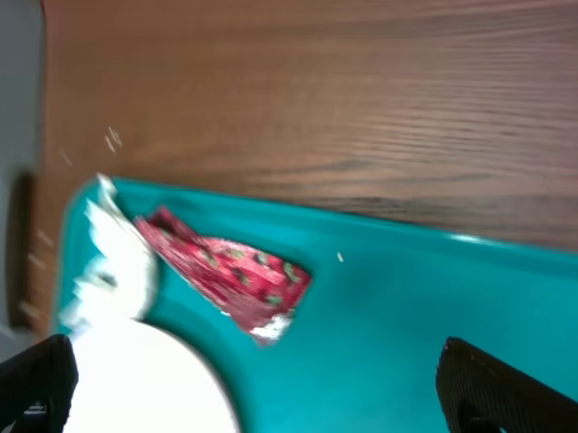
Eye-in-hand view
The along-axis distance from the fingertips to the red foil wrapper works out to 16.1cm.
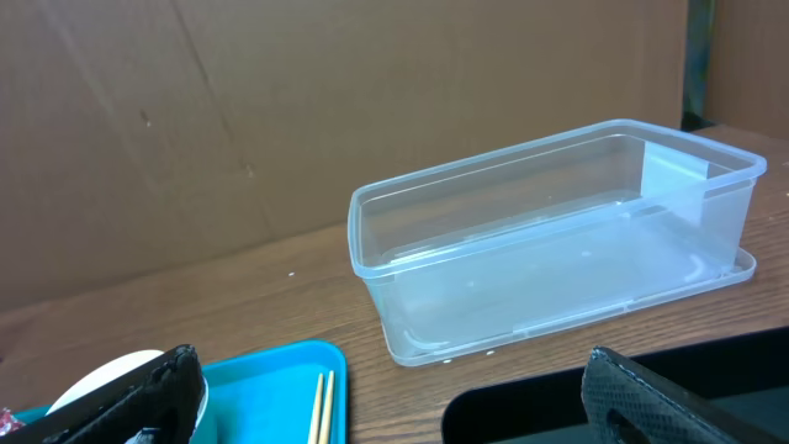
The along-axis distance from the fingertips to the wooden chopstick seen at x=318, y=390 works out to 17.3cm.
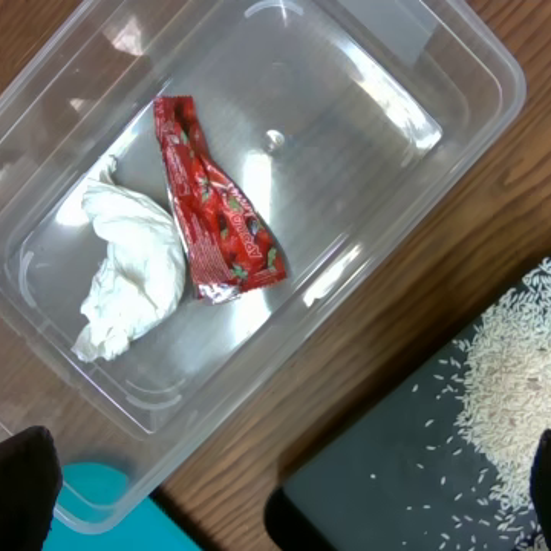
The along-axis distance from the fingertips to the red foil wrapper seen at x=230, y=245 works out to 22.1cm.
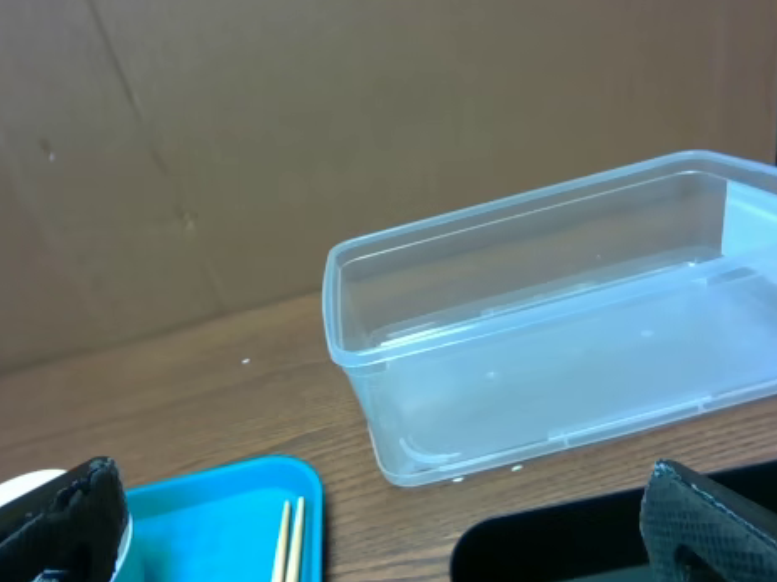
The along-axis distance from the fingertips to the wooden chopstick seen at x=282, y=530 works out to 16.4cm.
